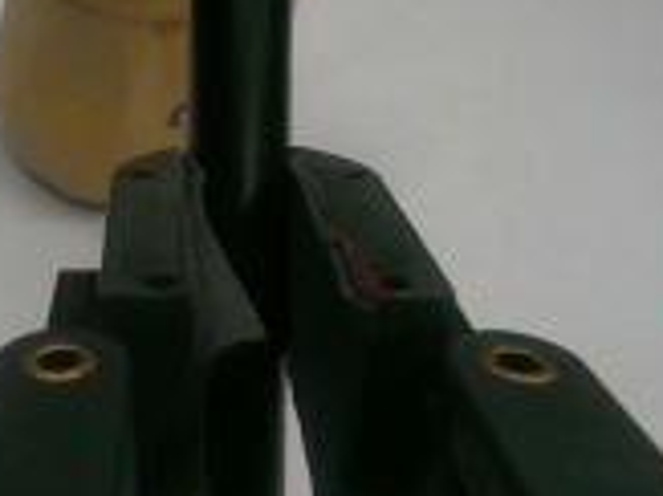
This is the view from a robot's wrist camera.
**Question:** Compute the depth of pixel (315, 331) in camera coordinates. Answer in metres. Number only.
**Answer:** 0.086

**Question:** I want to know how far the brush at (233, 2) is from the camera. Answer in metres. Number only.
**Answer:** 0.085

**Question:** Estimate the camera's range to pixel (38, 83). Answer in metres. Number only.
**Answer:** 0.212

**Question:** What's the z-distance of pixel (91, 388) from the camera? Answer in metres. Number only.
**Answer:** 0.063

